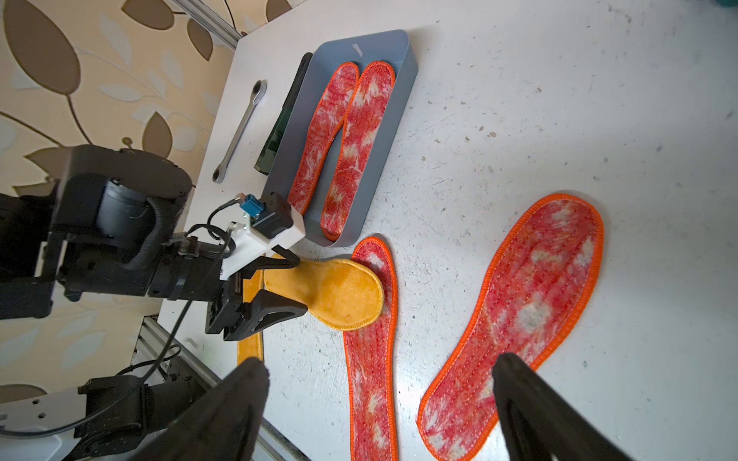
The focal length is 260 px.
- To get the red-white mottled insole @ (544, 267) sliding away from the red insole @ (367, 343), which side of it do I hit, left or right, camera view?
- left
- Drawing a vertical line through the red insole @ (367, 343), how many of the red-white mottled insole @ (544, 267) and the red insole @ (367, 343) lie strictly to its right in the picture: one or none?
- one
